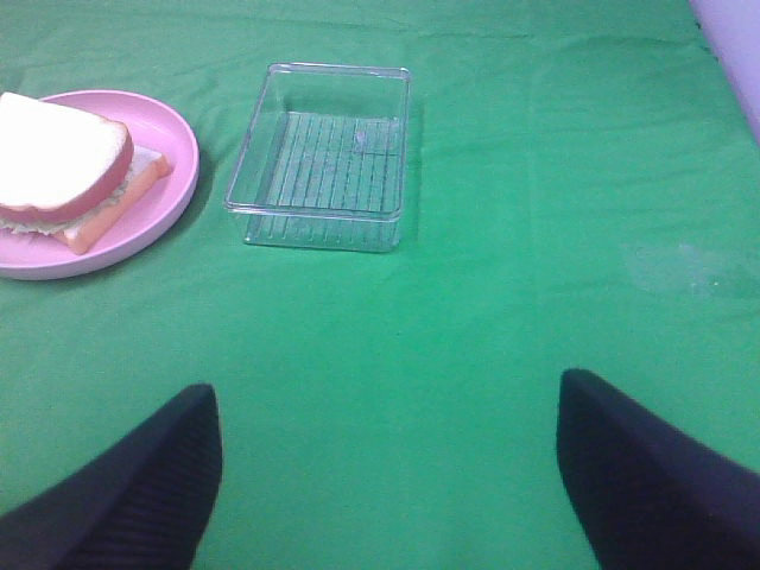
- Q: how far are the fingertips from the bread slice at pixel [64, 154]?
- The straight-line distance between the gripper tips and the bread slice at pixel [64, 154] is 16.4 inches.
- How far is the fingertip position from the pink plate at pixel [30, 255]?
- The straight-line distance between the gripper tips and the pink plate is 16.3 inches.
